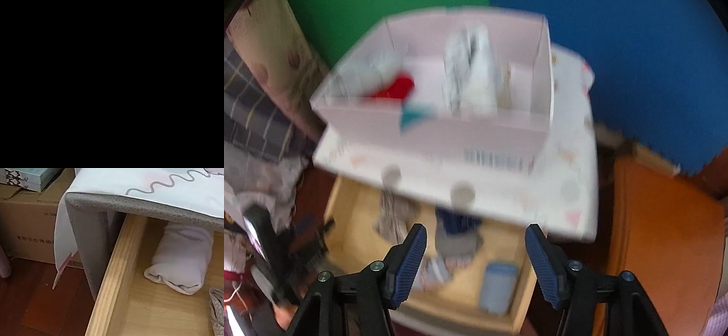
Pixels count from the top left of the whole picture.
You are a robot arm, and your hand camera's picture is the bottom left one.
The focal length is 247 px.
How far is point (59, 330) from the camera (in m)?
0.57
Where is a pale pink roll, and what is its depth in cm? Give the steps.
Location: (182, 257)
Edges: (158, 245), (207, 266)
Size in the image = √((207 − 158)² + (266 − 245)²) = 53 px
Physical size ≈ 5.7 cm
Distance = focal length × physical size / size in the image = 247 × 5.7 / 53 = 26.6 cm
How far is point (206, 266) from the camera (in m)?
0.26
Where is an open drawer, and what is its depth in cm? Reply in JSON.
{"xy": [108, 305], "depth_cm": 18.8}
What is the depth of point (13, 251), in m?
0.64
